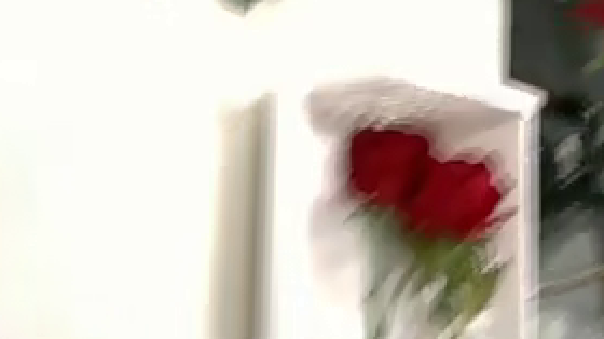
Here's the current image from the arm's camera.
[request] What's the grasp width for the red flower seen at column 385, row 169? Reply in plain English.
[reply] The width of the red flower seen at column 385, row 169 is 0.062 metres.
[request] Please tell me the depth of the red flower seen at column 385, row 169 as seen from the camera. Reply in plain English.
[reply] Along the camera's viewing axis, the red flower seen at column 385, row 169 is 0.667 metres out.
